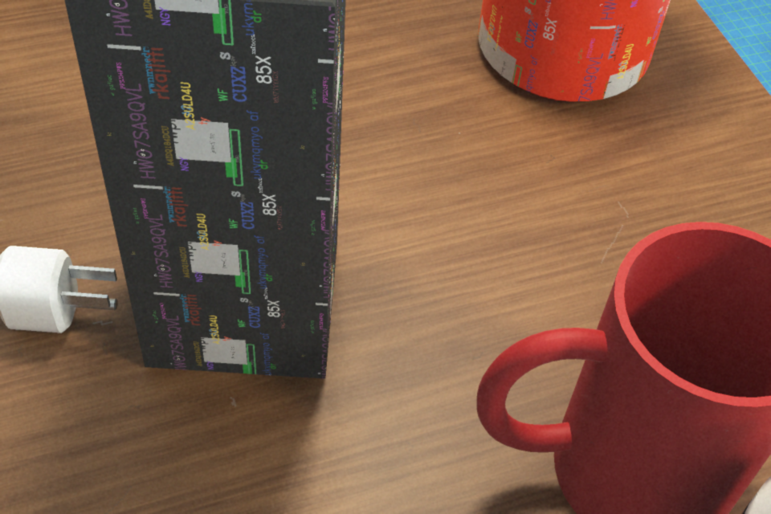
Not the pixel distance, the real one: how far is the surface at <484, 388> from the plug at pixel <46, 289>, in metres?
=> ~0.173 m
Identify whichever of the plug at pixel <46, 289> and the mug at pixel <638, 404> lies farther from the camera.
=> The plug
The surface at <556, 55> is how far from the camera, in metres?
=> ~0.511 m
